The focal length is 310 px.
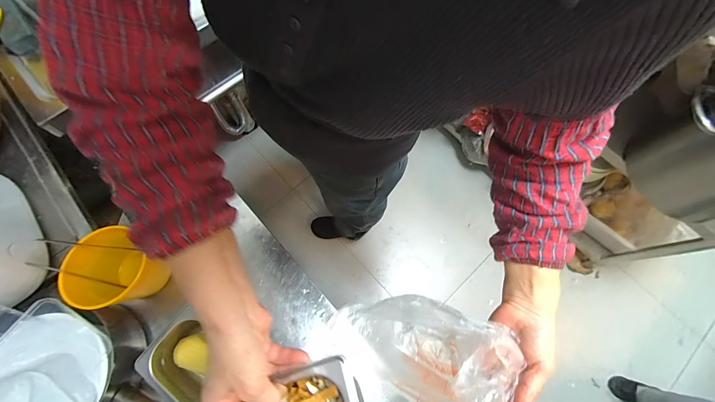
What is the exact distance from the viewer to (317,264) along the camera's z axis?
1351 mm

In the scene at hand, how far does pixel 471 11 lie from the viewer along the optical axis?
6.98 inches

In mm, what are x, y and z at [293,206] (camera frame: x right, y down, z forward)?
(-296, 25, 1432)

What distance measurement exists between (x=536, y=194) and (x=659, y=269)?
155.0 cm

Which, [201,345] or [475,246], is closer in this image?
[201,345]

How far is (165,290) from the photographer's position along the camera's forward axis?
1.739 feet

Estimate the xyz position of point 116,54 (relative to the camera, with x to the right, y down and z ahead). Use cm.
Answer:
(-16.7, -10.1, 21.4)

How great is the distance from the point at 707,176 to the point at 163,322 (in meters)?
1.199

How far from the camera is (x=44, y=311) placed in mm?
418

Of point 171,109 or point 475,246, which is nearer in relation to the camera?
point 171,109

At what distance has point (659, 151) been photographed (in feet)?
2.636

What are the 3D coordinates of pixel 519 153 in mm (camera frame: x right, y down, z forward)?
(182, -54, 349)

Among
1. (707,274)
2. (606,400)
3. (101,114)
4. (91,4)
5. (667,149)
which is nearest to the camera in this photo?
(91,4)

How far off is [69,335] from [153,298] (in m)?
0.119

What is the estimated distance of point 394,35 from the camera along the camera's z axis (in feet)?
0.686

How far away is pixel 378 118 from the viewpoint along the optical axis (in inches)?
10.77

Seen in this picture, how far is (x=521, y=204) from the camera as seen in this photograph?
360 mm

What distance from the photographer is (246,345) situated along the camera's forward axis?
272 millimetres

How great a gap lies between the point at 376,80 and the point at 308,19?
0.065 m

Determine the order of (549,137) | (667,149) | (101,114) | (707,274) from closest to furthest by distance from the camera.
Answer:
(101,114) → (549,137) → (667,149) → (707,274)

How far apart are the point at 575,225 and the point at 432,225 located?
1.065 metres

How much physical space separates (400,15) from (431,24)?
0.067 ft

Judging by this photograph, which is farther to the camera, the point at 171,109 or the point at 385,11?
the point at 171,109
